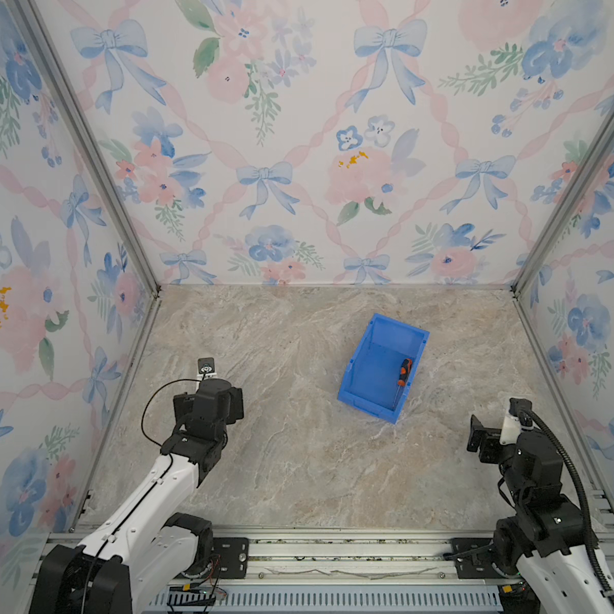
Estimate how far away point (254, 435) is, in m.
0.919
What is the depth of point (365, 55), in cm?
77.9
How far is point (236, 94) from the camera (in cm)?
82.9
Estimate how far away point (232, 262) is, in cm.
118.9
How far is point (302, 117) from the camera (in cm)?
87.2
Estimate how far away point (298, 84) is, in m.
0.818
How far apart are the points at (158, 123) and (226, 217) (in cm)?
27.3
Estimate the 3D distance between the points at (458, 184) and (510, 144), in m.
0.139
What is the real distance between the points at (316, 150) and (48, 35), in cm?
56.8
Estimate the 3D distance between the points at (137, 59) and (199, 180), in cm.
27.4
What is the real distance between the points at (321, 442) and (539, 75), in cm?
92.9
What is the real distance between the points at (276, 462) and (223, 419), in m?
0.263
